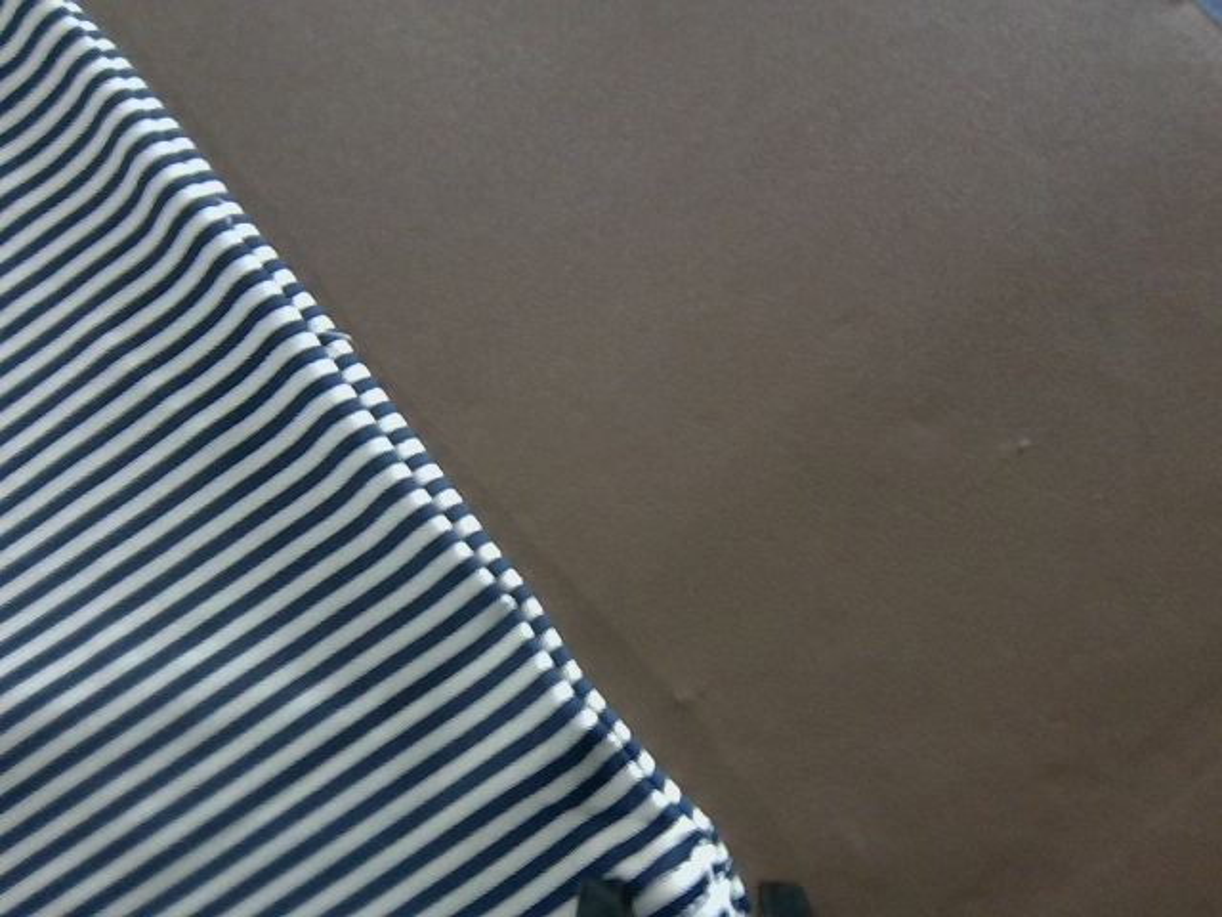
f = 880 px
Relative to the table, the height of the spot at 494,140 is 0 millimeters.
